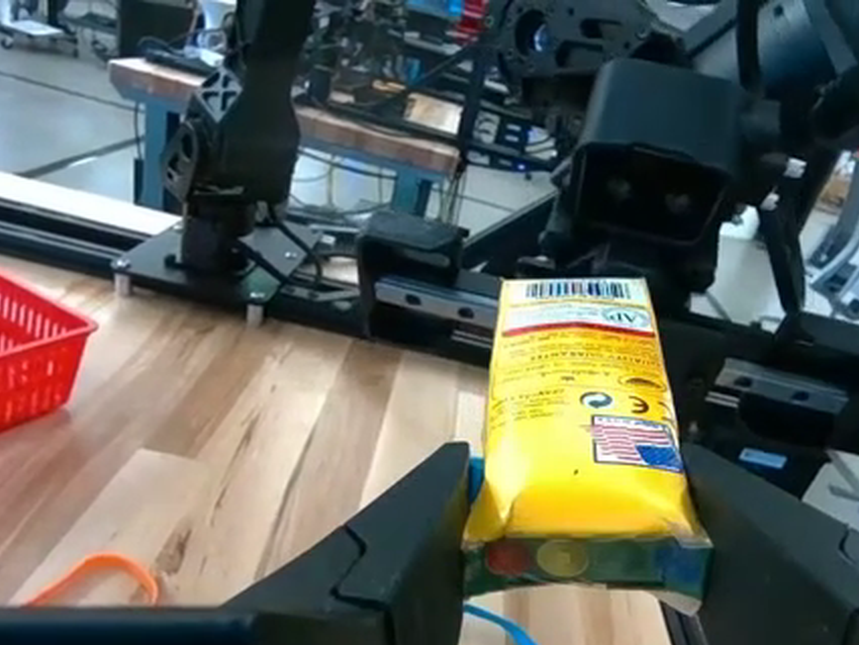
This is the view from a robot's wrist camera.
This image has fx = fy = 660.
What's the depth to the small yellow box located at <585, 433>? About 0.100 m
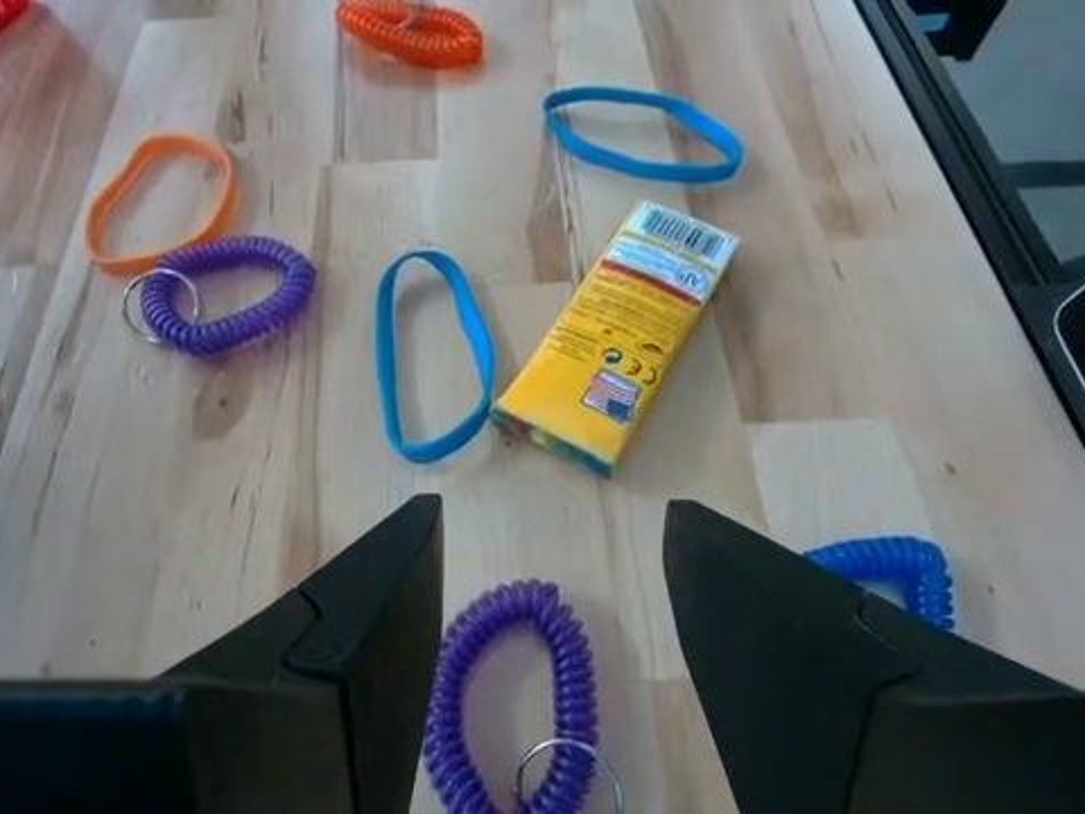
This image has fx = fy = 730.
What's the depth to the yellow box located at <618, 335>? About 0.213 m
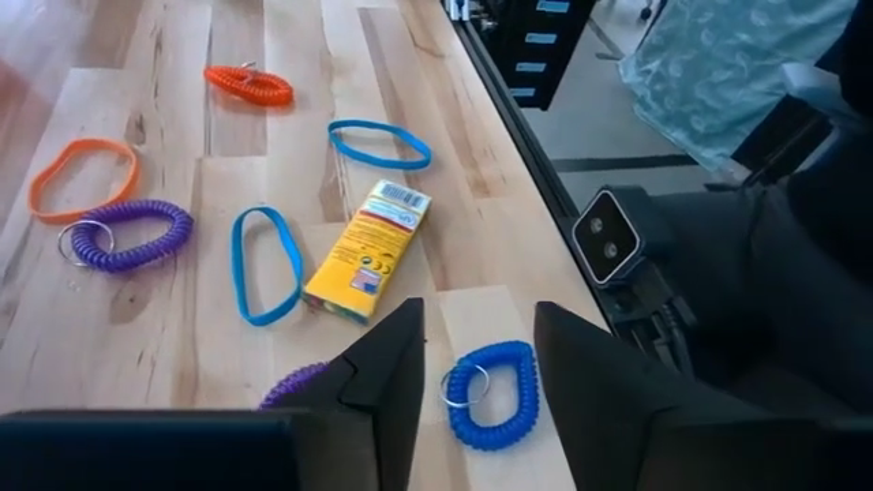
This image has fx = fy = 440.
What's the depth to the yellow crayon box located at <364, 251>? About 0.243 m
